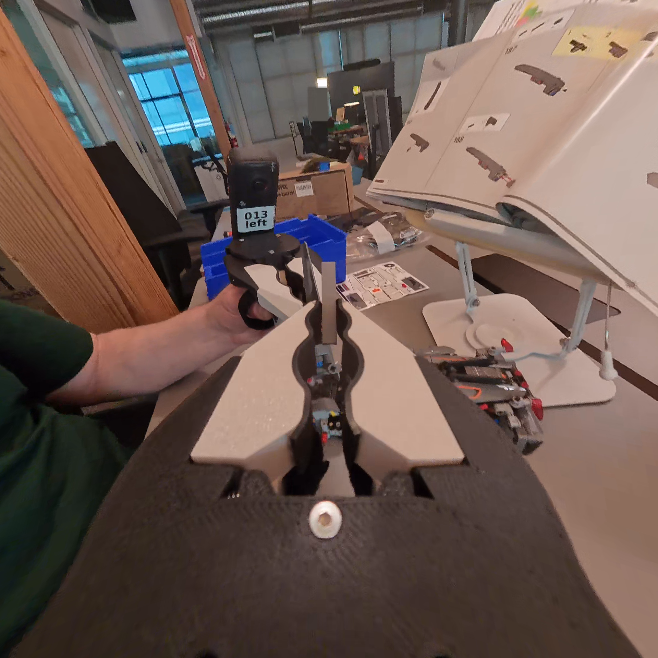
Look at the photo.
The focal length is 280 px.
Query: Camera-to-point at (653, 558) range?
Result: around 0.204 m
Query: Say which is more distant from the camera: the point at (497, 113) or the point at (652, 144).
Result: the point at (497, 113)
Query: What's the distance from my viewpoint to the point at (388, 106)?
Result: around 1.398 m
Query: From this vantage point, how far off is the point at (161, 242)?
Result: around 0.924 m
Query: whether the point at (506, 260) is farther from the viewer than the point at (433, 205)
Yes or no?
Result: yes
